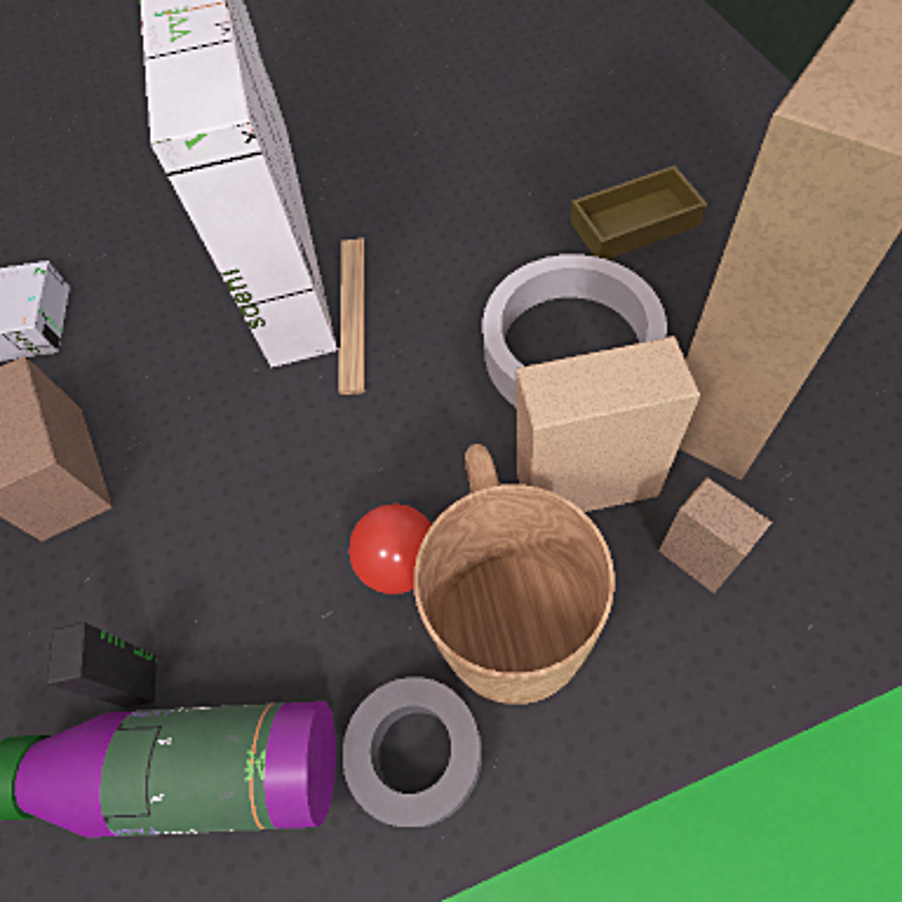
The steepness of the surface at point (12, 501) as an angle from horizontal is 90°.
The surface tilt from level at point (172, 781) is 15°.
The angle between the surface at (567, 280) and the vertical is 1°.
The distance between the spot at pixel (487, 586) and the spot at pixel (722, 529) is 10.5 centimetres.
